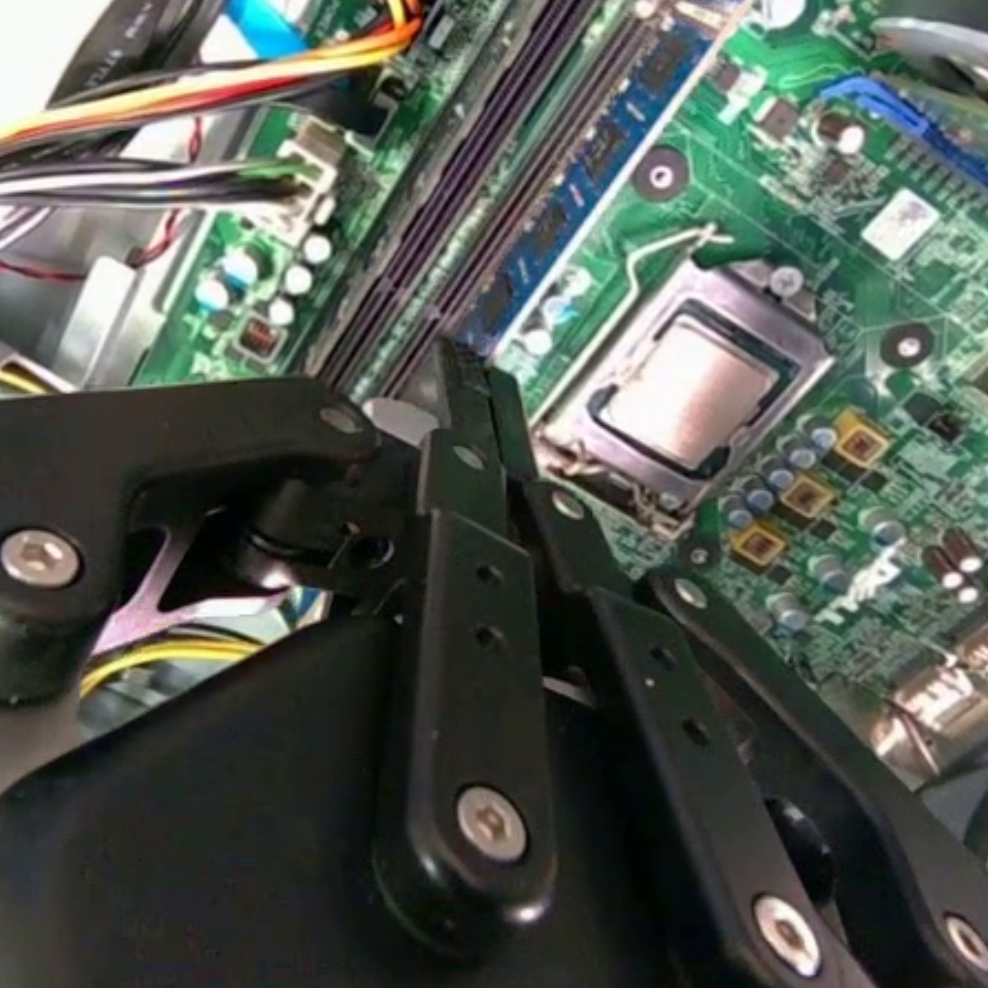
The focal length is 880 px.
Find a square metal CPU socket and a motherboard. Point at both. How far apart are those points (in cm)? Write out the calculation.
Square metal CPU socket: pixel (675, 396), depth ≈ 21.2 cm
Motherboard: pixel (768, 233), depth ≈ 19.6 cm
Gap in the image plane ≈ 3.9 cm
Depth gap = 21.2 − 19.6 = 1.6 cm
Distance = √(gap in the image plane² + depth gap²) = √(3.9² + 1.6²) = 4.2 cm
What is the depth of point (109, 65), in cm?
14.0
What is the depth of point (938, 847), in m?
0.092
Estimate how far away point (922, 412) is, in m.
0.216
